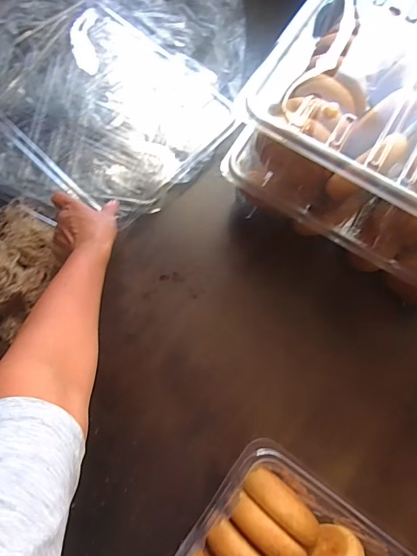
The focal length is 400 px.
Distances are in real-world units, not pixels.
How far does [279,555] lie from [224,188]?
1.665ft

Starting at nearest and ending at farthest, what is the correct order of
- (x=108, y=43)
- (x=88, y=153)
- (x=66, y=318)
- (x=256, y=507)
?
1. (x=66, y=318)
2. (x=256, y=507)
3. (x=88, y=153)
4. (x=108, y=43)

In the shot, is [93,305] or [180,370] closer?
[93,305]

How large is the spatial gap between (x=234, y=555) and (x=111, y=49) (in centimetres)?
80.6

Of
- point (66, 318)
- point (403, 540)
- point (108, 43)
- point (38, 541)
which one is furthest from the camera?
point (108, 43)

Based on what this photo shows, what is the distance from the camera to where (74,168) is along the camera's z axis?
0.649 metres

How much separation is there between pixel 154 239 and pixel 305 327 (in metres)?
0.272

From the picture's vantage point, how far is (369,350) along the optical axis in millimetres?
634

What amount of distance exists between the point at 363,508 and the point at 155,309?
0.386m

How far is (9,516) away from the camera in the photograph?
0.200 metres

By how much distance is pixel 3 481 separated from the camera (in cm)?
21.5

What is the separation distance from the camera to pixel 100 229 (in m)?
0.496

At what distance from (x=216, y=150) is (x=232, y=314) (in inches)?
11.11

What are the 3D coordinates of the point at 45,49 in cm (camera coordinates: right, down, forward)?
(-30.3, -42.6, 71.7)

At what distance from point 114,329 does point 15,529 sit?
391mm

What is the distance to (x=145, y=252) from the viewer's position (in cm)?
63.4

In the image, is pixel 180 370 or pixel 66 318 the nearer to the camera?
pixel 66 318

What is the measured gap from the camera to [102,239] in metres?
0.481

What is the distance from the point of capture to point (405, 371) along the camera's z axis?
63.0 cm

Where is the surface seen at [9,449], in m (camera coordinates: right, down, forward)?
(-0.121, 0.103, 0.238)

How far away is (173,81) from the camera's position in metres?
0.735

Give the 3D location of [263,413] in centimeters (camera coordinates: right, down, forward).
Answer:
(7.6, 19.1, 58.3)

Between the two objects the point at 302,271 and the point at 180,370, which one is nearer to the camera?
the point at 180,370
